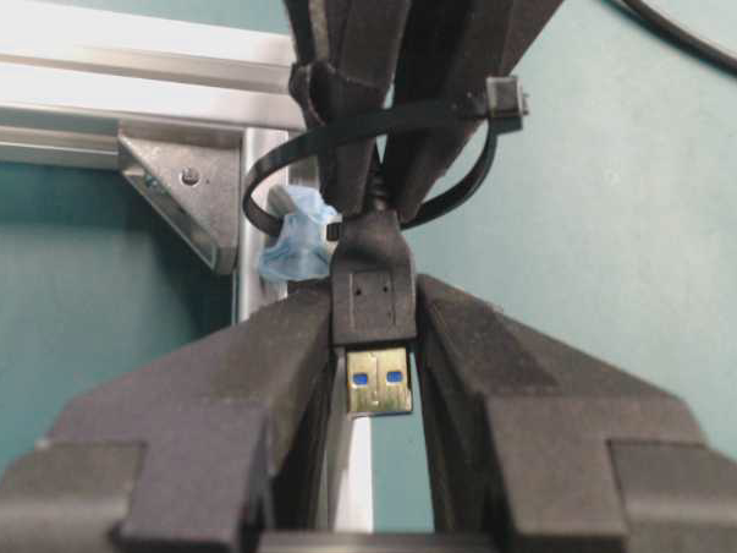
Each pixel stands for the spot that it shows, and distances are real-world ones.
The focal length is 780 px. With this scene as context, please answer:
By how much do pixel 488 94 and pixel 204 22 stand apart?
135 millimetres

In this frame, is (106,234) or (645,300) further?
(645,300)

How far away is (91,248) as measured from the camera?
0.652 feet

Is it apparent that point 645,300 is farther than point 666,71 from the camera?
No

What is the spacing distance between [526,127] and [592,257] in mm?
47

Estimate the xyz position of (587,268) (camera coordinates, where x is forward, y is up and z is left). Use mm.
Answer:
(236, 2, -66)

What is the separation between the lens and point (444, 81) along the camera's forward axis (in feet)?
0.433

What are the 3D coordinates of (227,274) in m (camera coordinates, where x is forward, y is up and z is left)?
(0.197, 0.000, 0.036)

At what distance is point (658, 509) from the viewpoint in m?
0.090

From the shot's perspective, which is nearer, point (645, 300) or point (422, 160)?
point (422, 160)

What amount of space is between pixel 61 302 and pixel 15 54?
0.198 ft

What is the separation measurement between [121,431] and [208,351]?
23 millimetres

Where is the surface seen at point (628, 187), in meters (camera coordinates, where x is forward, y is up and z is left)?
(0.252, 0.029, -0.084)

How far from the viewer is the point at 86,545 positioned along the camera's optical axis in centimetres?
9.1

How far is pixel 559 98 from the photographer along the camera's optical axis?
0.845ft

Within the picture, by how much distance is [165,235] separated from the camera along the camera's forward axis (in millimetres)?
205

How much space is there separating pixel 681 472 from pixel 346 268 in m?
0.068

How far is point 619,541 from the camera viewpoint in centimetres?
7.8

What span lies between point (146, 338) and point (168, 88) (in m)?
0.084

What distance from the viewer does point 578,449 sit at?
0.085 metres

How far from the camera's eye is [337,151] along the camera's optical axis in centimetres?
13.4

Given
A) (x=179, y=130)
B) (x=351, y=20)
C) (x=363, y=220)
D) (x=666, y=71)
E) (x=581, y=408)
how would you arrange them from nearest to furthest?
(x=581, y=408) → (x=351, y=20) → (x=363, y=220) → (x=179, y=130) → (x=666, y=71)

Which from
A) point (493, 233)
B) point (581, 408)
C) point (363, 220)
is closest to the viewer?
point (581, 408)
